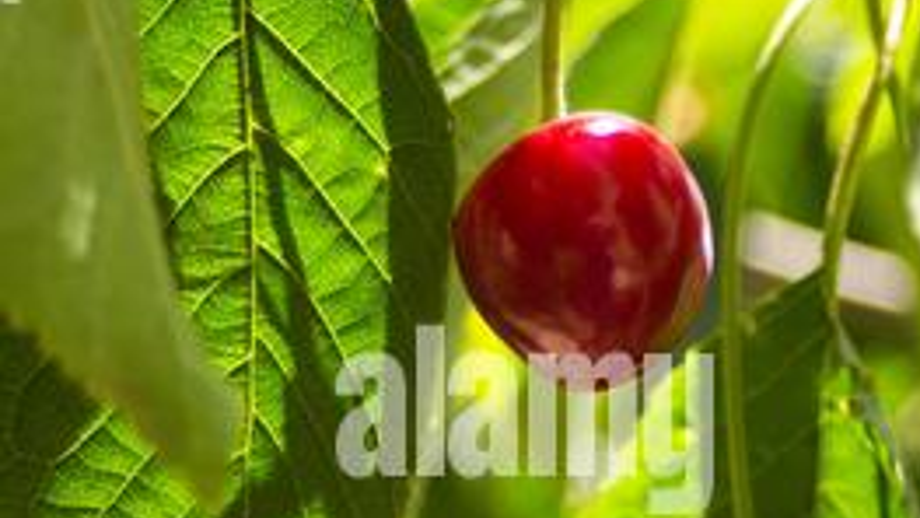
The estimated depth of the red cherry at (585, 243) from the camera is 370 mm.
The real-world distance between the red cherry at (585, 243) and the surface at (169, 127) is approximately 34 mm.
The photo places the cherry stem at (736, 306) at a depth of 398 mm.
